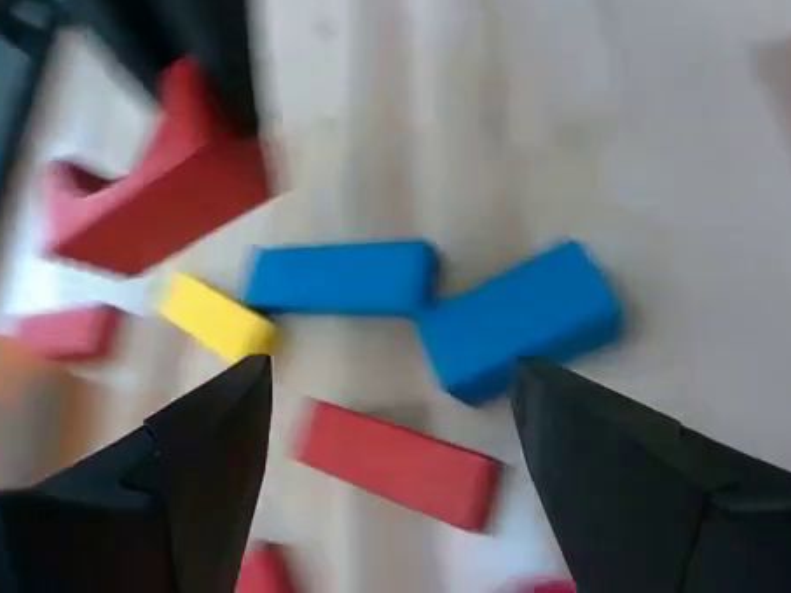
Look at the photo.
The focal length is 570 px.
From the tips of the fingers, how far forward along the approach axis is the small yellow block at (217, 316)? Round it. 0.15 m
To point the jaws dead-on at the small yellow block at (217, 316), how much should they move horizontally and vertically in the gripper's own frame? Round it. left by 0.07 m; down by 0.05 m
